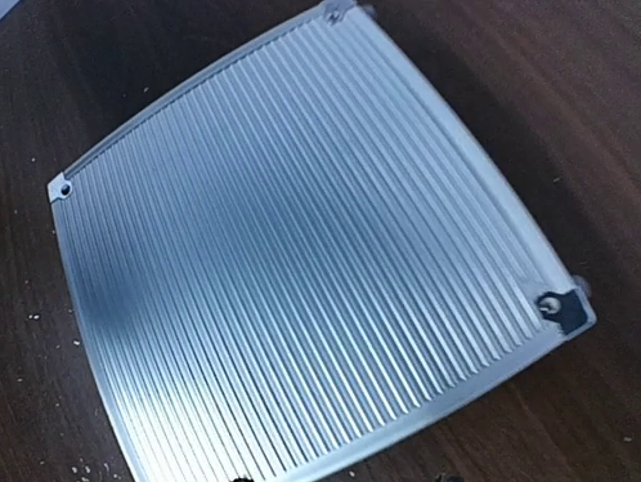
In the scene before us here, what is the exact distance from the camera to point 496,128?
9.41 inches

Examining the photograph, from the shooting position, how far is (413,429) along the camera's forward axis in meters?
0.146

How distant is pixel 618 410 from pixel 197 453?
208 mm

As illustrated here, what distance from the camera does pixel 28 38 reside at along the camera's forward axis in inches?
15.77

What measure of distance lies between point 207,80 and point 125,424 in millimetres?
174

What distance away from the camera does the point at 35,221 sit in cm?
30.5

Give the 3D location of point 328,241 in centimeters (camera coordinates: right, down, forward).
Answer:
(0.3, 0.0, 17.3)

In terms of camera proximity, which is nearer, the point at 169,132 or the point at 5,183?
the point at 169,132

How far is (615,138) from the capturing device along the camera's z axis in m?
0.220

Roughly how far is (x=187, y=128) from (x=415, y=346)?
149 mm

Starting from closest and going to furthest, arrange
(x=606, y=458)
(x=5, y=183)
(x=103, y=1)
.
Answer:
(x=606, y=458) < (x=5, y=183) < (x=103, y=1)

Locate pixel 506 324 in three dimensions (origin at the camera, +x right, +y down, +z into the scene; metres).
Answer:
(0.068, 0.030, 0.149)

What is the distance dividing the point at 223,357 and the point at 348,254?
0.214ft

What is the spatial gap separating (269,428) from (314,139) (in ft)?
0.400

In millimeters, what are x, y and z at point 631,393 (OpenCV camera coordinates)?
(164, 79, 180)

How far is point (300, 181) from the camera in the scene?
18.4cm

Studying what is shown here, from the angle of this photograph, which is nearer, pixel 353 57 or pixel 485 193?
pixel 485 193

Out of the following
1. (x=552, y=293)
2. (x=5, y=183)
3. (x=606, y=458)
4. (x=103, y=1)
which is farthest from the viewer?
(x=103, y=1)

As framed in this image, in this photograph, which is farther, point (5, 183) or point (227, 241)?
point (5, 183)

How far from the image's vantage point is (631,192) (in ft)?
0.686

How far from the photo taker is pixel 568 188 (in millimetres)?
219

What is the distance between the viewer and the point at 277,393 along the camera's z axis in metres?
0.161

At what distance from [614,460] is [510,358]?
114 mm
